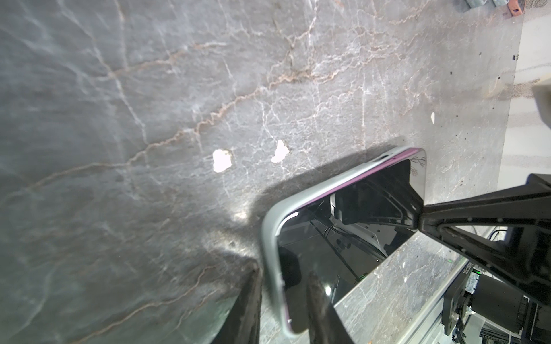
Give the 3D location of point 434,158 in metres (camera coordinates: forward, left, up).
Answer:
(0.214, -0.168, 0.011)

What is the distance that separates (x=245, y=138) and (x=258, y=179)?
0.76 inches

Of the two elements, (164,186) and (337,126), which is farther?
(337,126)

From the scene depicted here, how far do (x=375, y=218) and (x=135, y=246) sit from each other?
0.133m

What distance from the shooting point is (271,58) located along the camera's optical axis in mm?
89

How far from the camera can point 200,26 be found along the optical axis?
7.1 centimetres

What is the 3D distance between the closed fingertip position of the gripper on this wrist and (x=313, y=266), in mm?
21

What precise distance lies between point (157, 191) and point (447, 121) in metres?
0.287

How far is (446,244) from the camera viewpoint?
15.8 centimetres

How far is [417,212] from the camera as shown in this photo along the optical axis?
0.165 metres

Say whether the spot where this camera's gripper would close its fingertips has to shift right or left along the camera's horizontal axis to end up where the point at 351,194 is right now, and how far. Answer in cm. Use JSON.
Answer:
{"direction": "right", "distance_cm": 4.3}

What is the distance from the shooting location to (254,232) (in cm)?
9.4

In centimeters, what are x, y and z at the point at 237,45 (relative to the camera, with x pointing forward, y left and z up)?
(7.9, 1.8, 4.8)

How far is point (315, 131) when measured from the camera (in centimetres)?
10.9

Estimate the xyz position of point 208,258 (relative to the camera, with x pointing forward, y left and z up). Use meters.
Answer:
(0.083, 0.032, -0.036)

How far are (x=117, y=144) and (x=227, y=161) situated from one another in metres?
0.036

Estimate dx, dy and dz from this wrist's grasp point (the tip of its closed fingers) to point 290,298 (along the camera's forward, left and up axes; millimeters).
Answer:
(4, -5, -11)

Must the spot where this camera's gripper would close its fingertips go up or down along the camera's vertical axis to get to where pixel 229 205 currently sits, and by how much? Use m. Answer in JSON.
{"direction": "up", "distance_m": 0.036}

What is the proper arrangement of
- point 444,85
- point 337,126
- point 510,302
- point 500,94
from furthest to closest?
point 500,94 > point 510,302 > point 444,85 > point 337,126

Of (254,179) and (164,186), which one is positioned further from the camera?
(254,179)

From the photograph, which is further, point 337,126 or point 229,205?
point 337,126

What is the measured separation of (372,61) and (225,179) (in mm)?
121

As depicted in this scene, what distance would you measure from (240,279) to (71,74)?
0.305ft

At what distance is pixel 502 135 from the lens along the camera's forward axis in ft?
1.377

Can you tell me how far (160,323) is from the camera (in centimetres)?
7.5

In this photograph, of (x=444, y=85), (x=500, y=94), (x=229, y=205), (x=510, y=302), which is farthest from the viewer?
(x=500, y=94)

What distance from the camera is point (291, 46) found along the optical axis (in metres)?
0.094
